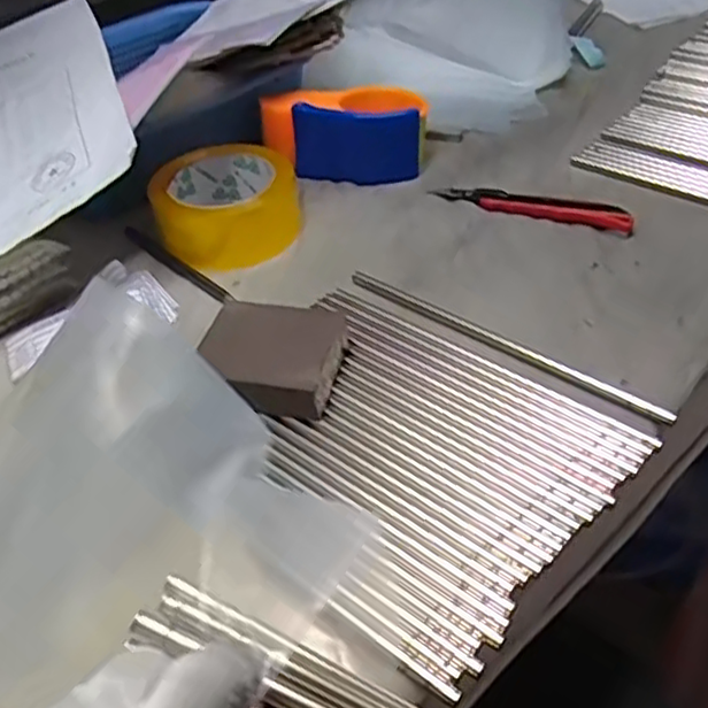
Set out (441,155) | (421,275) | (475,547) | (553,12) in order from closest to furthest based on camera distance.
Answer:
(475,547) < (421,275) < (441,155) < (553,12)

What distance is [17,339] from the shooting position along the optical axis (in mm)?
495

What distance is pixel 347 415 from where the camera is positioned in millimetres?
430

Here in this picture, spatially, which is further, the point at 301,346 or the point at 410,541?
the point at 301,346

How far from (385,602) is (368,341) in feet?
0.586

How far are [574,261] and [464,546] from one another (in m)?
0.245

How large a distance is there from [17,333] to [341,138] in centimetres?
28.8

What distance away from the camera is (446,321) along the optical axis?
0.484 metres

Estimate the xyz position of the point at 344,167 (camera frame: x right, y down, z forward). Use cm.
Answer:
(-0.8, -15.5, 62.3)

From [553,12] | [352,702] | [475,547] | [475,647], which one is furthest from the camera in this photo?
[553,12]

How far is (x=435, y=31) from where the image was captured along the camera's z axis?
0.831m

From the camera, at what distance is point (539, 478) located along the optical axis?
0.388 metres

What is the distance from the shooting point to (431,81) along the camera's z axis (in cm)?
70.2

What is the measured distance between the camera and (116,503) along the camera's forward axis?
0.378 m

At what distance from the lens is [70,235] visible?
1.906 feet

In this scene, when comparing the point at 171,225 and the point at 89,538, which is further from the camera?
the point at 171,225

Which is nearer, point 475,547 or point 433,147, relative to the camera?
point 475,547

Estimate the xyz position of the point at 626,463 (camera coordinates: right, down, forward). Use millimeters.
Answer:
(141, 57, 388)

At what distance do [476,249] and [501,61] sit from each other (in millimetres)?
309

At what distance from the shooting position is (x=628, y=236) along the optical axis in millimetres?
535

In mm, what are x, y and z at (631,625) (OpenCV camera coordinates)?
(345, 338, 932)

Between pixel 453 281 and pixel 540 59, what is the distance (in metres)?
0.342

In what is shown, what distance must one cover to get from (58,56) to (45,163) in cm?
15.9
